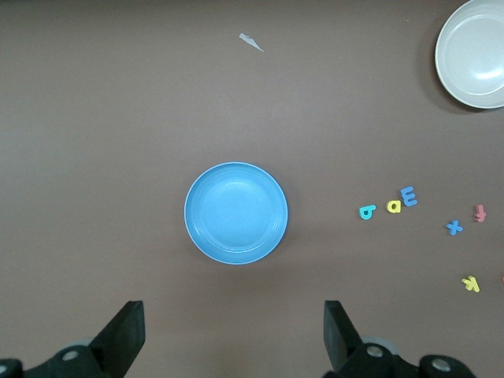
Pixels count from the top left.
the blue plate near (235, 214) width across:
20 centimetres
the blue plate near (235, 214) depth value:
60 centimetres
